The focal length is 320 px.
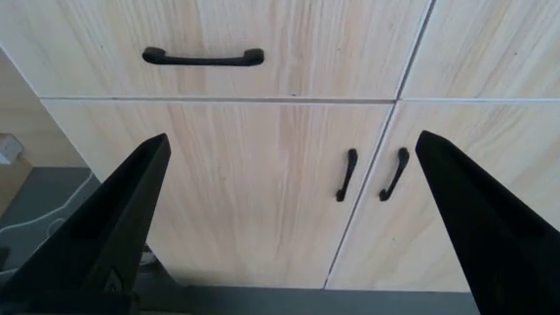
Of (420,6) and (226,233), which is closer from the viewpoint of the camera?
(420,6)

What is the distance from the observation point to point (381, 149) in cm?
49.3

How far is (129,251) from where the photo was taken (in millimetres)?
85

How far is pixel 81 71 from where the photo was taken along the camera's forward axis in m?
0.362

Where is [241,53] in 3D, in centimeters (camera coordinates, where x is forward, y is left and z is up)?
(34.5, 4.1, 11.2)

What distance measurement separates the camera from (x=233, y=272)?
1.003 meters

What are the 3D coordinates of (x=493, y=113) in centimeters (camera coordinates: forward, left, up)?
(43.2, -28.2, 5.8)

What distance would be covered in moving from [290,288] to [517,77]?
918 millimetres

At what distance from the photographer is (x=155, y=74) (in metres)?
0.366

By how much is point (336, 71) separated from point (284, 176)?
0.748 feet

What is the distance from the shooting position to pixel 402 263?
0.918 m

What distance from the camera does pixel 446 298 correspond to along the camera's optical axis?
3.541ft

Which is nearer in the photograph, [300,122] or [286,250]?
[300,122]

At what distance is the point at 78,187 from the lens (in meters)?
1.287

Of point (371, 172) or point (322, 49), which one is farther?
point (371, 172)

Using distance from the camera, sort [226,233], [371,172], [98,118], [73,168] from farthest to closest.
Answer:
[73,168], [226,233], [371,172], [98,118]

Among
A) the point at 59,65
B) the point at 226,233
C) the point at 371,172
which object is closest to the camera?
the point at 59,65

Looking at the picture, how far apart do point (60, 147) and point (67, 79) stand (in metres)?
1.150

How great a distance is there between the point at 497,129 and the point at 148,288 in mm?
1090

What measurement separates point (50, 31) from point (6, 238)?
1241 millimetres

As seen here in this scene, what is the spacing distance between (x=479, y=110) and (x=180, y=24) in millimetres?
384

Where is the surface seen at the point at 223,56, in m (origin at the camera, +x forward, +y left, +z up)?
(0.348, 0.061, 0.110)

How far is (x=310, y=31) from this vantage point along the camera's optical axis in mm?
325
